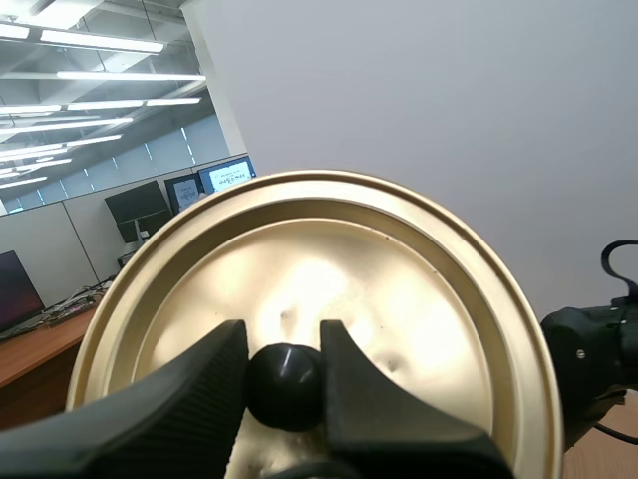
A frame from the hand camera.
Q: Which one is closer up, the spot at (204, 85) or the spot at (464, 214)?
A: The spot at (464, 214) sits closer.
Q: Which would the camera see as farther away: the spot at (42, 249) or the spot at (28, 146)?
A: The spot at (28, 146) sits farther back.
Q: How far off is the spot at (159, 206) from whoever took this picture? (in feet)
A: About 8.8ft from the camera.
